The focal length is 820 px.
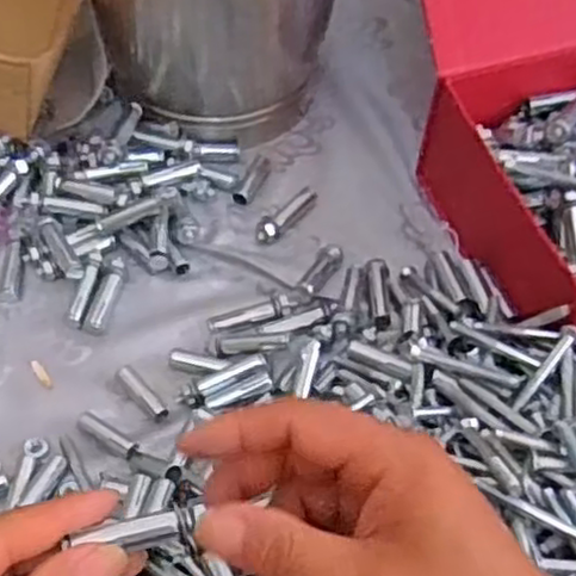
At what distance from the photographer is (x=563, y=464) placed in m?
0.375

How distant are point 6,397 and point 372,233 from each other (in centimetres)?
25.4

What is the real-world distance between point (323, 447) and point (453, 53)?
0.320 metres

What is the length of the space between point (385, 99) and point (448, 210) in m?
0.128

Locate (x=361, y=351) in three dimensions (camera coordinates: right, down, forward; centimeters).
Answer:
(4.0, 3.7, 46.7)

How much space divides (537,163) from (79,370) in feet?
0.966

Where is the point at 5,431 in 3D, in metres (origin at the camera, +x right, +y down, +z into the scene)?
(-0.160, 0.081, 0.439)

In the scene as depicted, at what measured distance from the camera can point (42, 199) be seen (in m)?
0.523

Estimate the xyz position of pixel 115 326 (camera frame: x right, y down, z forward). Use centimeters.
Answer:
(-10.6, 2.4, 49.0)

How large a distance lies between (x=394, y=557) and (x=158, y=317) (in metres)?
0.275

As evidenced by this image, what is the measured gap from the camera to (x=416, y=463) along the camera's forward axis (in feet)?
0.894

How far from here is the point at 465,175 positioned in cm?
51.4

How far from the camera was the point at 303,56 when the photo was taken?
0.575 meters

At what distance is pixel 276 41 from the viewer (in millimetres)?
562

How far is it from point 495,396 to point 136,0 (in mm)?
324

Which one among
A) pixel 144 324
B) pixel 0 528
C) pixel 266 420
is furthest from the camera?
pixel 144 324

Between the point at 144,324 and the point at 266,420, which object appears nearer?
the point at 266,420

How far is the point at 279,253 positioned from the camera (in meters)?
0.535

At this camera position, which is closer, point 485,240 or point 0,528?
point 0,528

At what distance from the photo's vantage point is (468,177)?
0.513 meters

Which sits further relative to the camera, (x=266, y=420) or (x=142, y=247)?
(x=142, y=247)

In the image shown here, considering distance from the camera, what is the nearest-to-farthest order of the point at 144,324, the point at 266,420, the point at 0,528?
the point at 0,528
the point at 266,420
the point at 144,324

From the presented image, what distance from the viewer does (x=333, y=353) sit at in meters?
0.470
